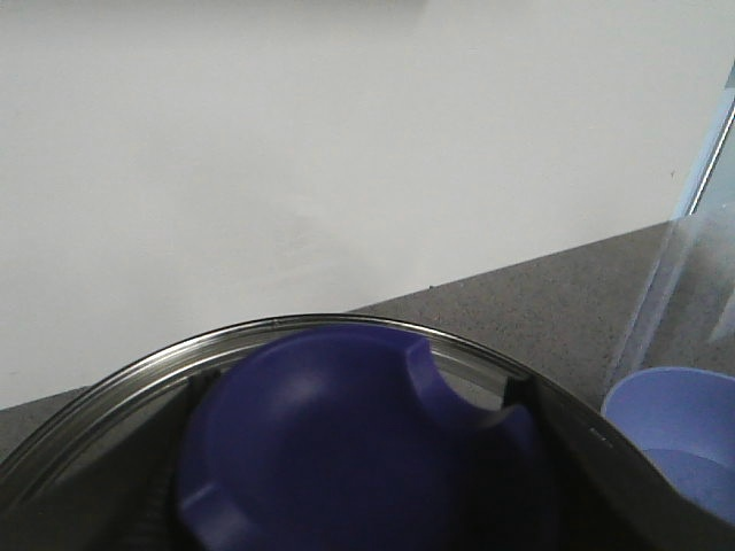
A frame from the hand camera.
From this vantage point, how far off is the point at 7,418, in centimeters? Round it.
36
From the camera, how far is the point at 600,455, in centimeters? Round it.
8
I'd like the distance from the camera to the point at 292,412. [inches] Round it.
4
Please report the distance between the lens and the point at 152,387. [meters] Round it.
0.16
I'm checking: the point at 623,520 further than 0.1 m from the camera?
No.
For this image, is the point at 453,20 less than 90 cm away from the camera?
Yes.
